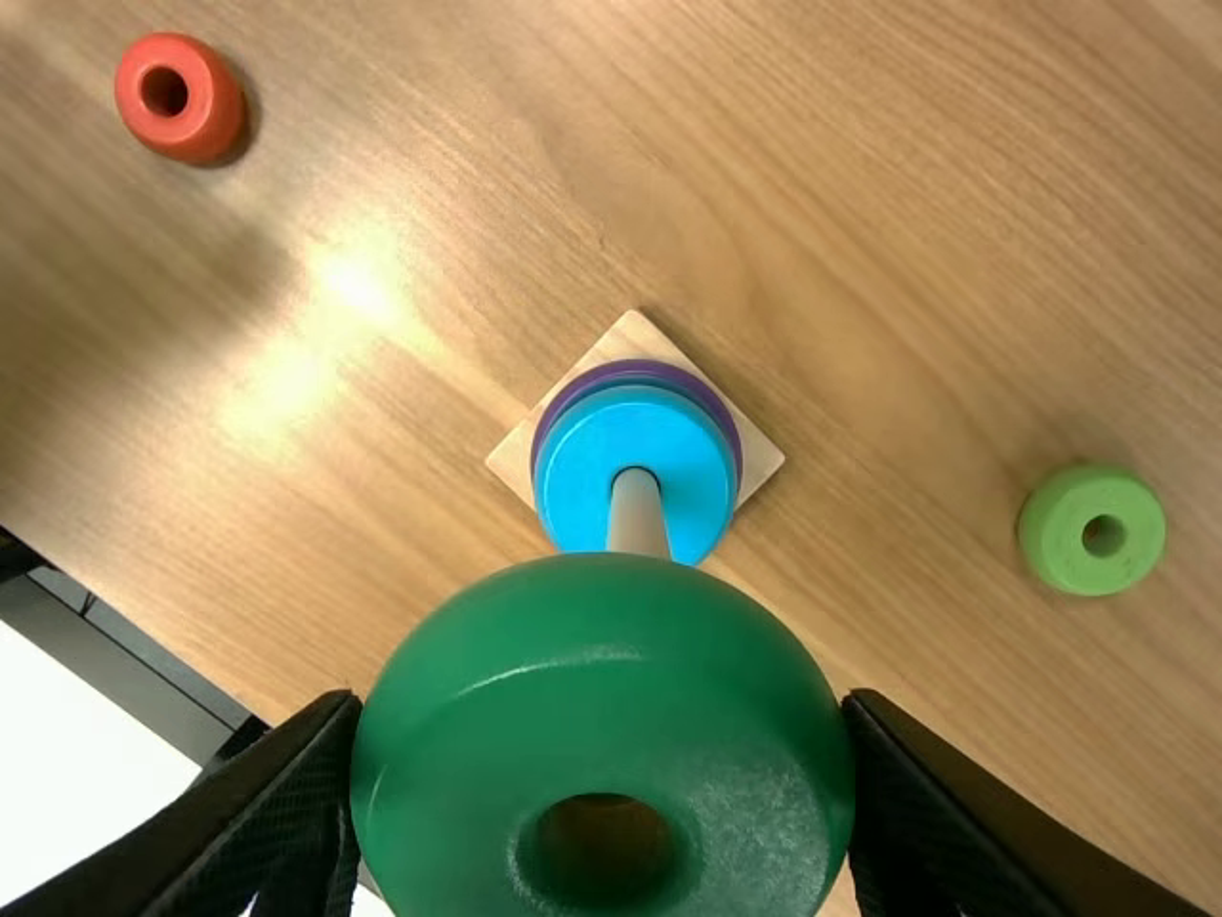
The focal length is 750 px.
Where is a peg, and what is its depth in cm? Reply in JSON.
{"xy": [634, 512], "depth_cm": 18.5}
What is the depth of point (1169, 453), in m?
0.300
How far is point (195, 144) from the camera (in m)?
0.272
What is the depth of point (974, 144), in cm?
28.0
